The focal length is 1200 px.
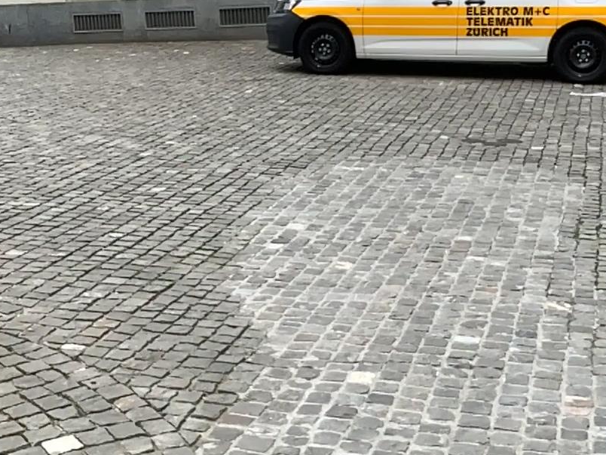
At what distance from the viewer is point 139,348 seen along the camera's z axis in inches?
190

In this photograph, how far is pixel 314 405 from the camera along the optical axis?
4240 millimetres

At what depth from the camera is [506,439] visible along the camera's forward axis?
3966 millimetres

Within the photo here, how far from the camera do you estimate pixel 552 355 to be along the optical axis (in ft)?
15.7

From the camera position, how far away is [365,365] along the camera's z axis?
464 cm

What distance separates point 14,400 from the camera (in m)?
4.29
